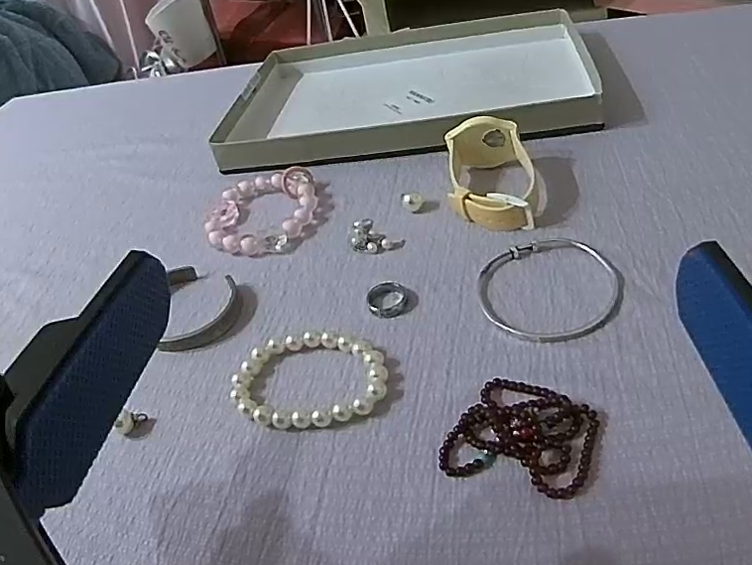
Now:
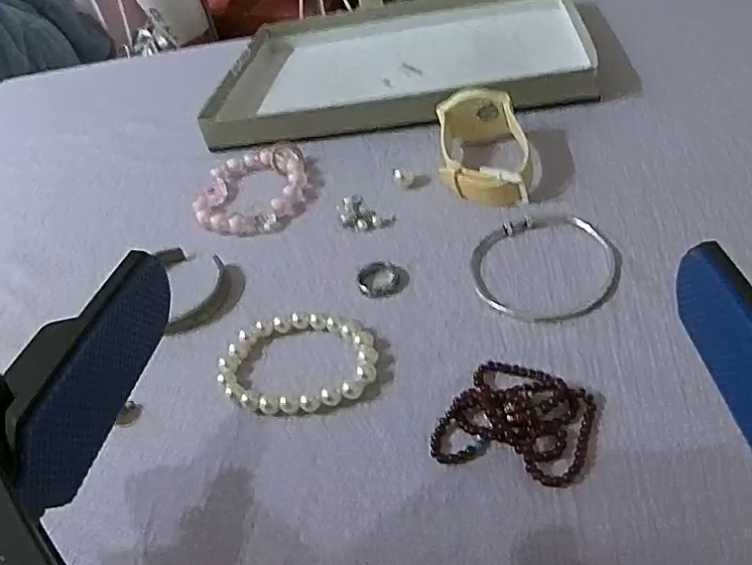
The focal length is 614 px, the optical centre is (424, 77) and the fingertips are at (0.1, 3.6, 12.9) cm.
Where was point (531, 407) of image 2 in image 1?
[536, 423]
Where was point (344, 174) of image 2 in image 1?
[354, 198]
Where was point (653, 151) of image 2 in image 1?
[655, 164]
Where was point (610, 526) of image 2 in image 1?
[613, 534]
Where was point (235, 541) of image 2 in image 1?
[246, 550]
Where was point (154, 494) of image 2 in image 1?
[167, 506]
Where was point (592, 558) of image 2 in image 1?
out of view
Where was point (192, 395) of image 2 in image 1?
[204, 410]
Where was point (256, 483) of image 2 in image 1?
[267, 494]
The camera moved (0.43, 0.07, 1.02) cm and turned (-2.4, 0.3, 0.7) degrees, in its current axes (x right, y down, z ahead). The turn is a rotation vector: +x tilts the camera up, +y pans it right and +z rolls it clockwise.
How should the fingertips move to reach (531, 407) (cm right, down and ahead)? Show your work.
Match in image 1: (536, 423)
Lens distortion: too large to triangulate
Depth ≈ 21.6 cm
Right of the camera ≈ 4.3 cm
Down from the camera ≈ 13.1 cm
Offset = (right, down, depth) - fingertips = (4.3, 13.1, 21.6) - (0.1, 3.6, 12.9) = (4.2, 9.5, 8.7) cm
Between the fingers? no
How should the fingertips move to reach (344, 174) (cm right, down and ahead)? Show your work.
Match in image 1: (354, 198)
Lens distortion: small
With the camera's turn undone = (354, 198) rotated by (2.4, -0.3, -0.7) degrees = (353, 172)
Parallax in x = 353 - 344 = 9 px, too small to triangulate
Depth ≈ 39.2 cm
Right of the camera = (x - centre x) · depth / focal length = (344 - 424) · 39.2 / 614 = -5.1 cm
Down from the camera = (y - centre y) · depth / focal length = (174 - 77) · 39.2 / 614 = 6.2 cm
Offset = (right, down, depth) - fingertips = (-5.1, 6.2, 39.2) - (0.1, 3.6, 12.9) = (-5.2, 2.6, 26.3) cm
Between the fingers? no
